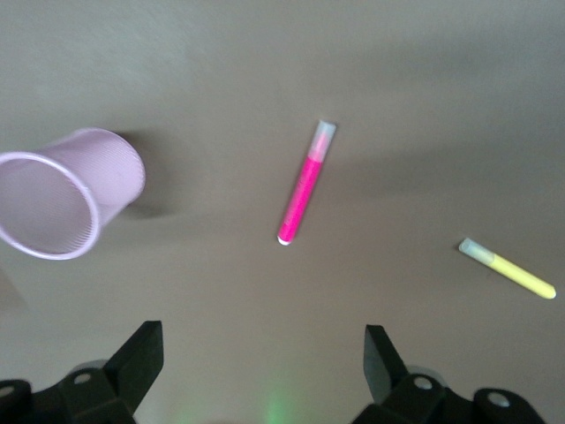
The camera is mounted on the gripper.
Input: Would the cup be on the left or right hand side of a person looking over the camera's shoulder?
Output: left
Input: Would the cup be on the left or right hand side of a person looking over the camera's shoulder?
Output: left
